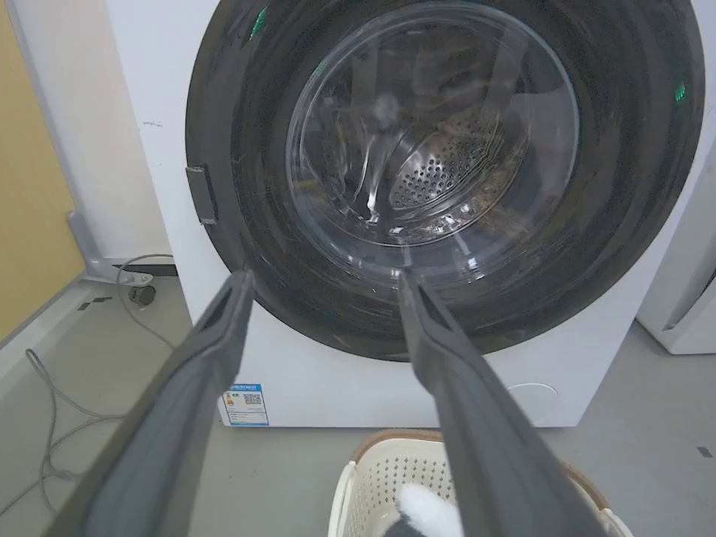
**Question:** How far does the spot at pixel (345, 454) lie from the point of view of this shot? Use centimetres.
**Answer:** The depth is 61.5 centimetres.

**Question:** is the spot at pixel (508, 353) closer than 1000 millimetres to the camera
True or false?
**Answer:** True.

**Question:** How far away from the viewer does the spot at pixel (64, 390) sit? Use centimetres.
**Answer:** Depth: 72.9 centimetres.

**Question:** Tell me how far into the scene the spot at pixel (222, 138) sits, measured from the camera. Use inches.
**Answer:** Estimated at 13.5 inches.

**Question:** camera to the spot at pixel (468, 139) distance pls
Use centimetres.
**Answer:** The spot at pixel (468, 139) sits about 42.6 centimetres away.

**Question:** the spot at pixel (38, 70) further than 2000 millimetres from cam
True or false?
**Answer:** False.

